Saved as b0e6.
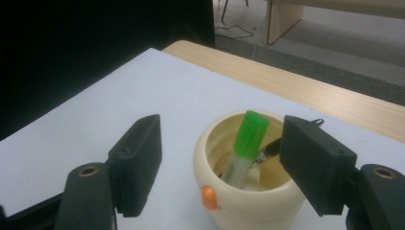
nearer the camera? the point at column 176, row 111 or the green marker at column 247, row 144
The green marker at column 247, row 144 is closer to the camera.
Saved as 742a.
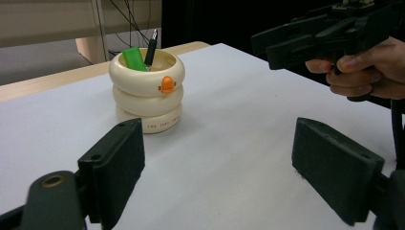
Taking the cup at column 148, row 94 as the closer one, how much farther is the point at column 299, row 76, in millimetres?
Close to 279 mm.
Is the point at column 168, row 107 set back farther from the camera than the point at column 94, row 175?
yes
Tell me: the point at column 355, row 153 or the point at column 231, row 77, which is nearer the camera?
I'd say the point at column 355, row 153.
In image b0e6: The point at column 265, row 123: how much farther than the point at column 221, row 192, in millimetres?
That's about 29 mm.
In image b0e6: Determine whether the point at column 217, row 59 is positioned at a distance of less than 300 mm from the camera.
no
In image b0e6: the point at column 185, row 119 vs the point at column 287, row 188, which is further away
The point at column 185, row 119 is further away.
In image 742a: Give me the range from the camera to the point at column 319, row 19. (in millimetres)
Close to 231 mm.
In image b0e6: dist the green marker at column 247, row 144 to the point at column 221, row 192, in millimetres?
Roughly 52 mm.
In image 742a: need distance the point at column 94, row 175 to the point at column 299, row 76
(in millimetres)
570 mm or so.
